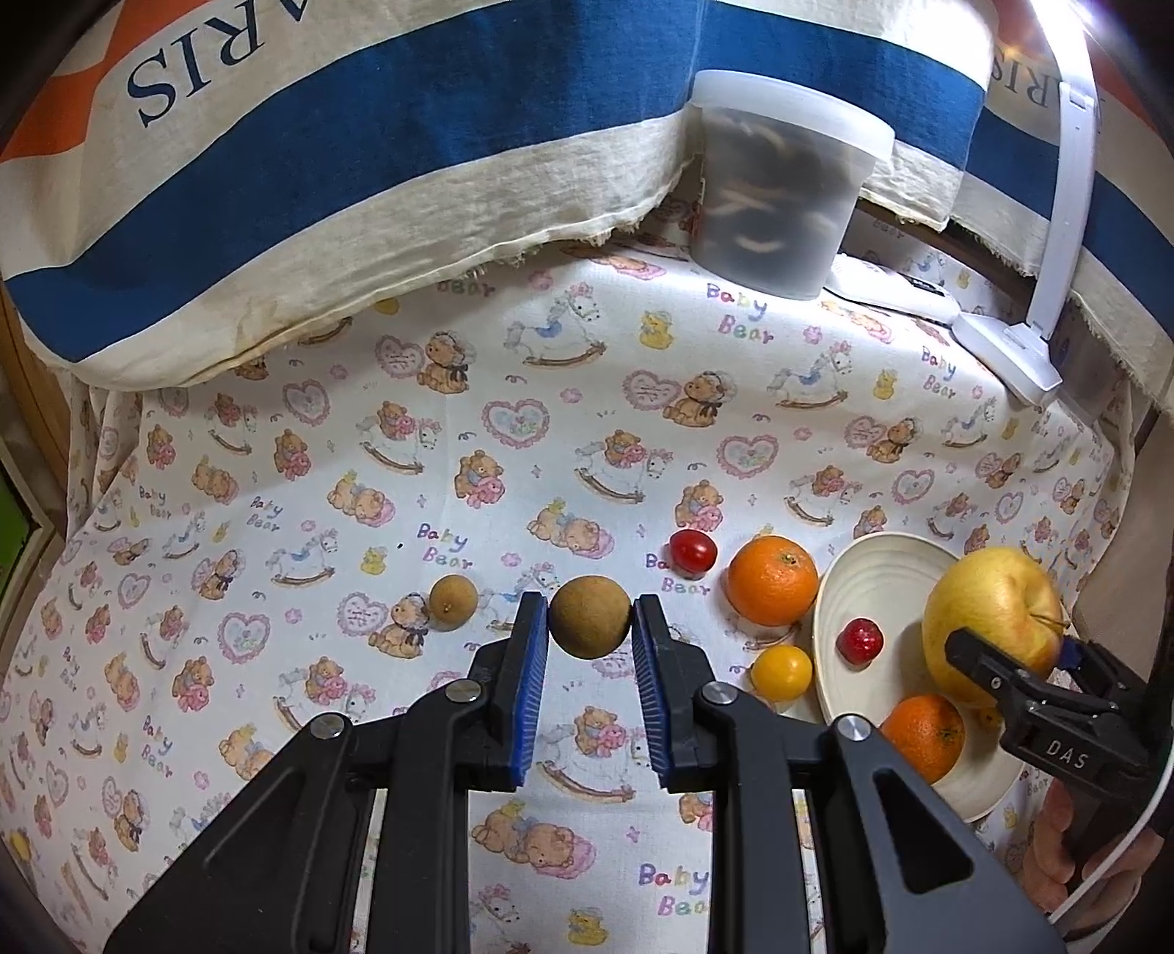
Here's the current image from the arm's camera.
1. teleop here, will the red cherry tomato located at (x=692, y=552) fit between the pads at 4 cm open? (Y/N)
Y
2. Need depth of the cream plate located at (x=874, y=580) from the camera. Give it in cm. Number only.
24.5
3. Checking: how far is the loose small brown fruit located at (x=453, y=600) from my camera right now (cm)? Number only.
20.2
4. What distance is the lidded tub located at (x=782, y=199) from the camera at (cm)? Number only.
16.0
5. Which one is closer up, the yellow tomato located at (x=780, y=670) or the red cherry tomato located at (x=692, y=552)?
yellow tomato
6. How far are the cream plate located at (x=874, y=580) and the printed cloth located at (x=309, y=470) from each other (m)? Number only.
0.375
